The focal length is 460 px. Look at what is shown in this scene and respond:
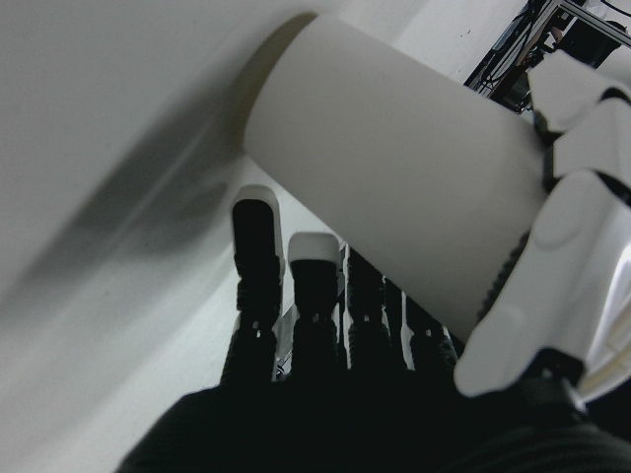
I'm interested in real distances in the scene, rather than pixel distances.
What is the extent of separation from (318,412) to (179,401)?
2.8 centimetres

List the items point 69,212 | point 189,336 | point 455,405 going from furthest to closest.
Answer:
point 189,336
point 69,212
point 455,405

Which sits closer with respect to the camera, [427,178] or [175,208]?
[427,178]

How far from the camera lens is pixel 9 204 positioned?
89mm

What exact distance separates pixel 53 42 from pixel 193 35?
0.03 meters

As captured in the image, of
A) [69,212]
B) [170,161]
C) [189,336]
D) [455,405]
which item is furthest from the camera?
[189,336]

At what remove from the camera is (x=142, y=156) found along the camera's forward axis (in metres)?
0.12

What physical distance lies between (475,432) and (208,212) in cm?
12.2

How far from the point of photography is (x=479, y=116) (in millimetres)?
110

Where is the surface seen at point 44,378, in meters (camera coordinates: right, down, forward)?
(-0.086, 0.044, 0.144)

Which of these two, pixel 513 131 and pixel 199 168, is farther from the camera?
pixel 199 168

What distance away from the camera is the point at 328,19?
13.8 cm

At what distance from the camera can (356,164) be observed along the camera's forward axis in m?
0.12

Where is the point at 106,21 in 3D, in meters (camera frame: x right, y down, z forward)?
(-0.038, -0.039, 0.082)

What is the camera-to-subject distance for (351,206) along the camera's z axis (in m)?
0.12

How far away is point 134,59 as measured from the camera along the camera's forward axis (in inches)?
3.65

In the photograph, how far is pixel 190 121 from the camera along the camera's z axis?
0.403 feet

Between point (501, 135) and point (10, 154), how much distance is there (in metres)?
0.10

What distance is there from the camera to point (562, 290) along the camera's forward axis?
0.08 metres

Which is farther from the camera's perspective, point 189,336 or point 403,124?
point 189,336

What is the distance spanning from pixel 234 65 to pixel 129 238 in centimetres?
5.8

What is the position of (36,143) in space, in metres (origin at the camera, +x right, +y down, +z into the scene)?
(-0.052, -0.018, 0.085)

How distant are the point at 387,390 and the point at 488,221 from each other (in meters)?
0.04
